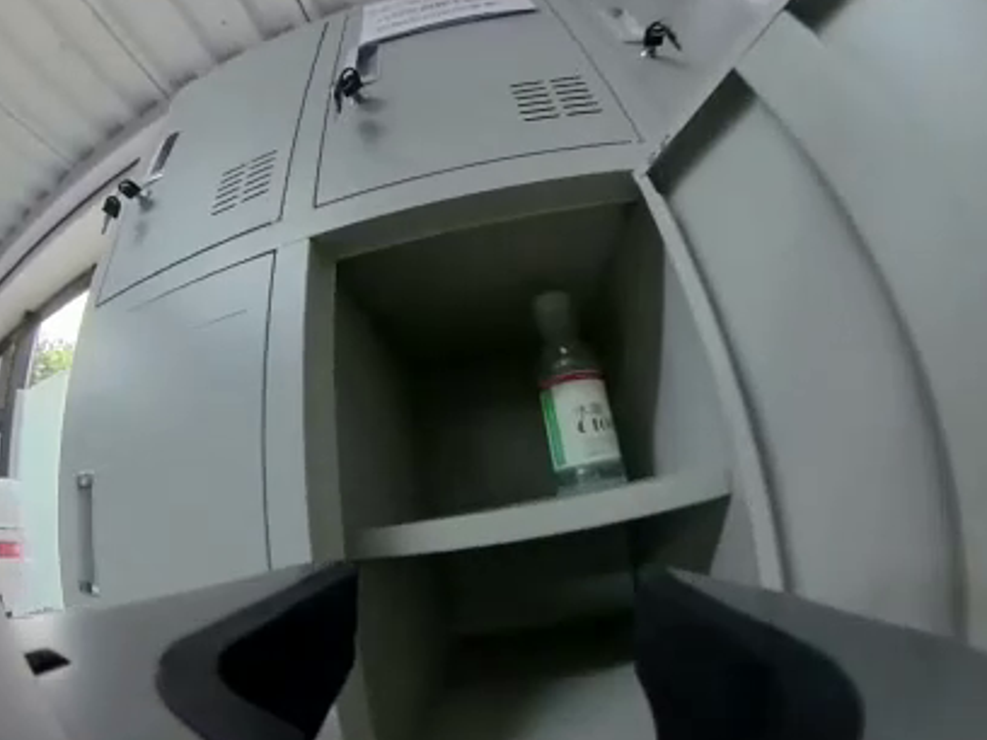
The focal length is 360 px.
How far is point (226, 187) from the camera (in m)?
0.28
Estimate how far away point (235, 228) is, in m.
0.26
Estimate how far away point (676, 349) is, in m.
0.27
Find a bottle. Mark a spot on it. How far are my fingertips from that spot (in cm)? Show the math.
Where the fingertips would meet: at (462, 559), depth ≈ 10.7 cm
Bottle: at (574, 405), depth ≈ 32.2 cm
Forward = object depth - fingertip depth = 32.2 - 10.7 = 21.5 cm
Right of the fingertips ≈ 8.7 cm
Down from the fingertips ≈ -3.8 cm
Straight-line distance = √(forward² + right² + down²) = √(21.5² + 8.7² + (-3.8)²) = 23.5 cm
